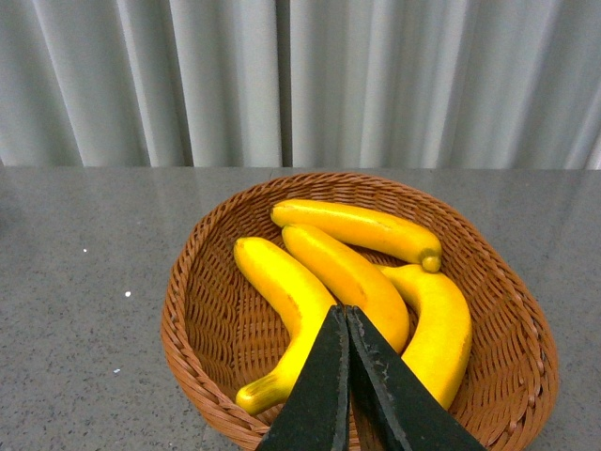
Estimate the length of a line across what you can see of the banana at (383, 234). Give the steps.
Real size ≈ 17.3 cm
Edge pixels: (279, 202), (440, 252)
Size in the image = √((440 − 279)² + (252 − 202)²) = 169 px
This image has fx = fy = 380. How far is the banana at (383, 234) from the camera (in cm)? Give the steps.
Depth = focal length × real size ÷ size in the image = 380 × 17.3 ÷ 169 = 38.9 cm
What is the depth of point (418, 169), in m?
0.636
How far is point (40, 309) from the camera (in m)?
0.340
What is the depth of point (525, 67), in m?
0.568
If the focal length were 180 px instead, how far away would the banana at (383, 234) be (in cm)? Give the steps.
Depth = focal length × real size ÷ size in the image = 180 × 17.3 ÷ 169 = 18.4 cm
